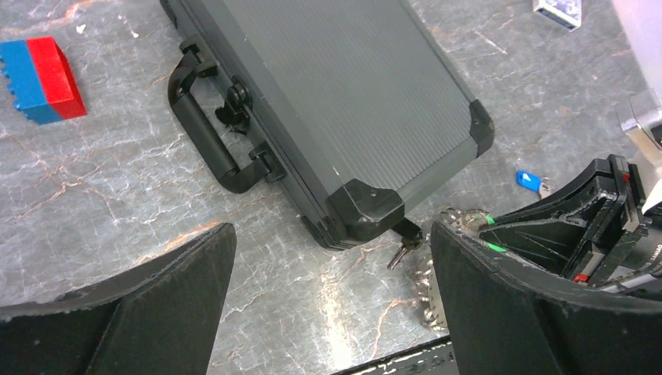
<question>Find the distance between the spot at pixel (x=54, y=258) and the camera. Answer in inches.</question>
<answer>Roughly 11 inches.</answer>
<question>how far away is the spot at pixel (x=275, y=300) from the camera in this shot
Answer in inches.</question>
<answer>Roughly 13 inches.</answer>
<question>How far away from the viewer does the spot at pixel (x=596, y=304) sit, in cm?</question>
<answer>Roughly 6 centimetres.</answer>
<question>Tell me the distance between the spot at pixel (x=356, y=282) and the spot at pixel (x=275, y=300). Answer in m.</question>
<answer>Roughly 0.09 metres.</answer>
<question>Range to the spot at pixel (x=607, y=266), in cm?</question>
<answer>Roughly 26 centimetres.</answer>
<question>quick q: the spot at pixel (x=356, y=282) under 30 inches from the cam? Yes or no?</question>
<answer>Yes.</answer>
